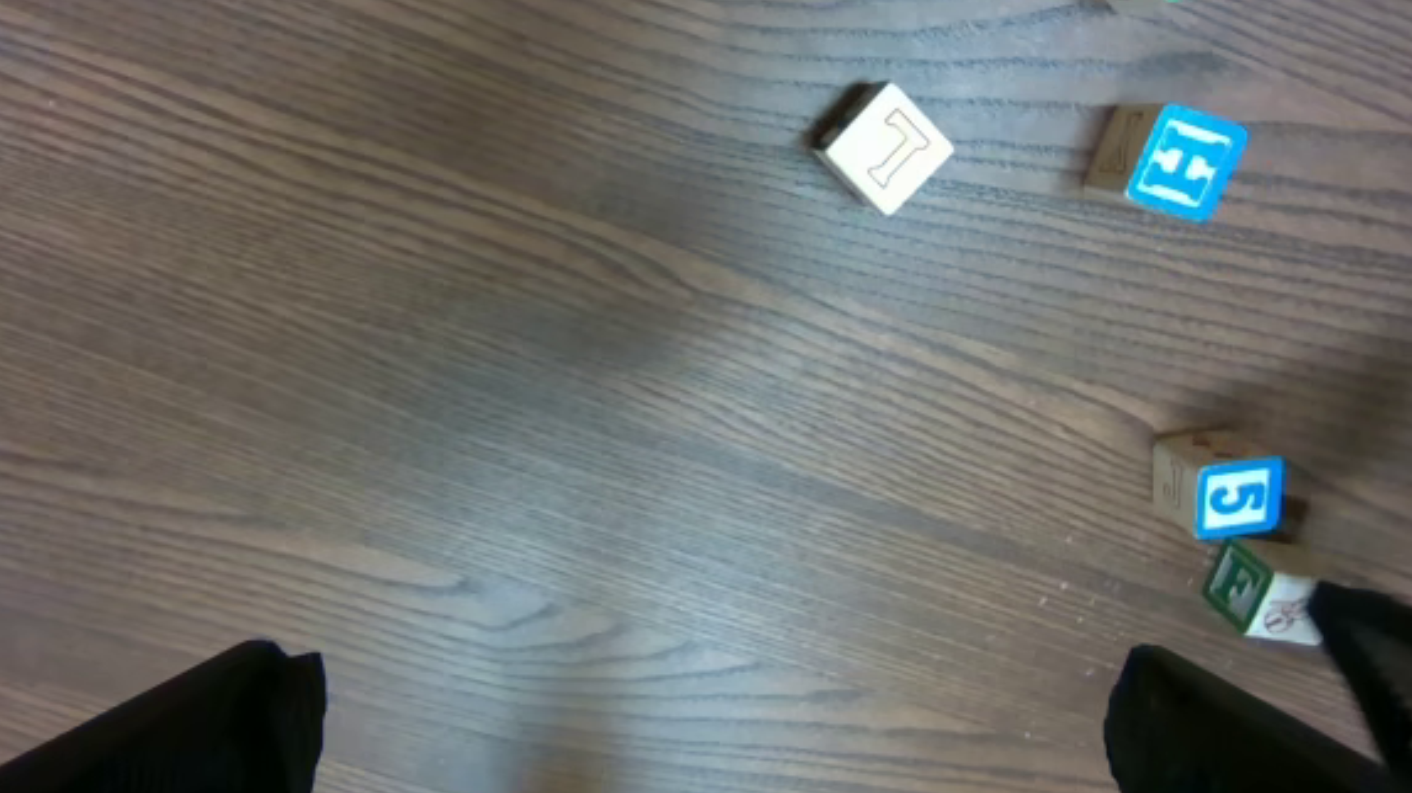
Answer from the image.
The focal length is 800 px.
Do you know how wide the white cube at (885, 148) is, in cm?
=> roughly 3.1 cm
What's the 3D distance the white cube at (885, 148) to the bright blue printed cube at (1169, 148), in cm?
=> roughly 9.0 cm
